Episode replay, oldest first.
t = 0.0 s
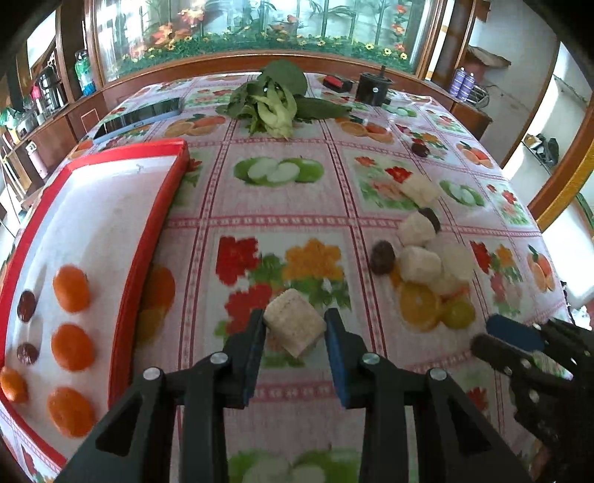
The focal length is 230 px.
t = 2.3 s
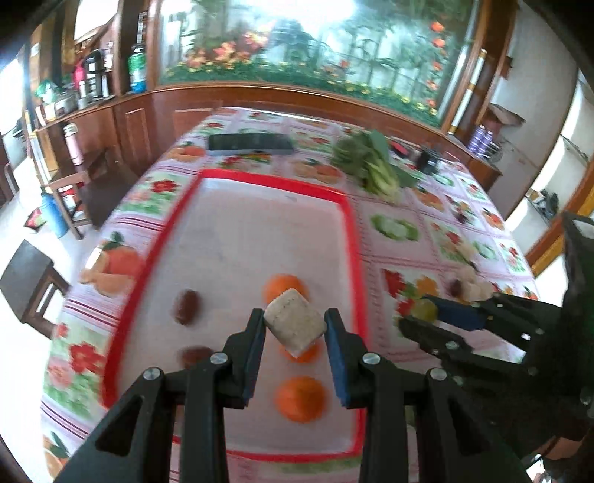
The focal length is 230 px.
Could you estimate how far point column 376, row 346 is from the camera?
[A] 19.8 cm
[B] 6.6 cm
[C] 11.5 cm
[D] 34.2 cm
A
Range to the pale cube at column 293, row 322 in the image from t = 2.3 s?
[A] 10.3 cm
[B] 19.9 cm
A
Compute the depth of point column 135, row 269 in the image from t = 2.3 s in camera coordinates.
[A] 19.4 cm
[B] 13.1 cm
A
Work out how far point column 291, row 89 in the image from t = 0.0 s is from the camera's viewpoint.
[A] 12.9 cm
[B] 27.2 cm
B
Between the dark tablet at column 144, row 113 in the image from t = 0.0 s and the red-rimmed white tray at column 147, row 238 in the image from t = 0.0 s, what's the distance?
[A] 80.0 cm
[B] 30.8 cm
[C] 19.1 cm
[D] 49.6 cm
B
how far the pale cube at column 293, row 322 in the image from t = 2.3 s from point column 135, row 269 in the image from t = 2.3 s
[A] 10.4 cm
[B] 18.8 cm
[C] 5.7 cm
B
